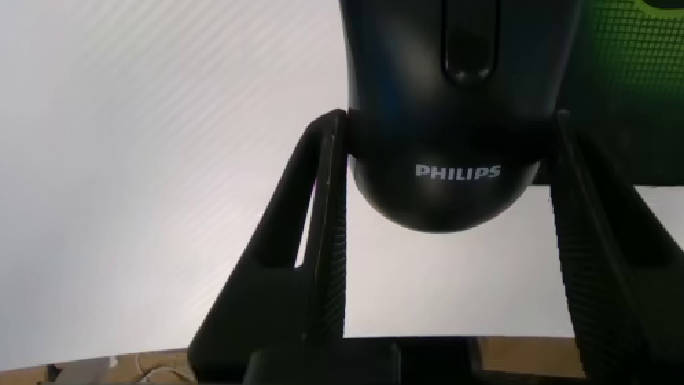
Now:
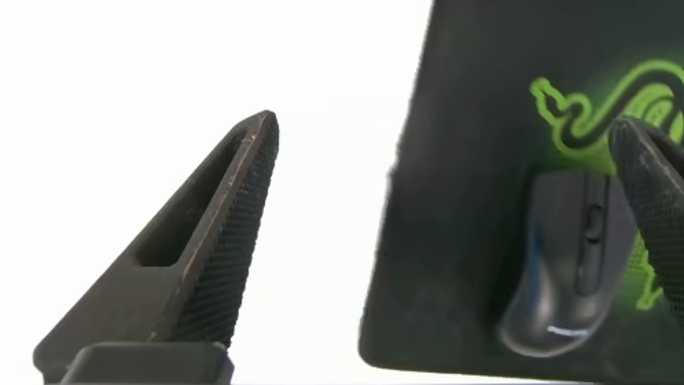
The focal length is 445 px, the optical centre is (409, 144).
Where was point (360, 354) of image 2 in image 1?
hidden
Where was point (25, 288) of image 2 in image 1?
[51, 125]
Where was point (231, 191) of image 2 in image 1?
on the gripper
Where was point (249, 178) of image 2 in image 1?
on the gripper
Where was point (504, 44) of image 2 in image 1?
out of view
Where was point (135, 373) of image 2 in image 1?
on the gripper
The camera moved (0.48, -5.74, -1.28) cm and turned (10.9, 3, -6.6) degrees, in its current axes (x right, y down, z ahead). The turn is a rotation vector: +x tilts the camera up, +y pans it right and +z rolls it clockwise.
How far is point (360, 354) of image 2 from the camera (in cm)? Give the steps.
In image 1: hidden, so can't triangulate
Depth: about 23.9 cm
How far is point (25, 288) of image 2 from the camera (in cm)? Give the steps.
In image 1: (51, 125)
Lens distortion: small
With the camera's turn undone = (51, 125) rotated by (-10.9, -3, 6.6) degrees = (10, 166)
Parallax in y = 166 - 288 = -122 px
Pixels from centre = 166 - 144 = 22 px
Depth = (focal length * move down - pixels from centre * move ahead) / parallax = (445 * (-5.74) - 22 * (-1.28)) / (-122) = (-2554.3 - (-28.16)) / (-122) = -2526.14 / (-122) = 20.7 cm
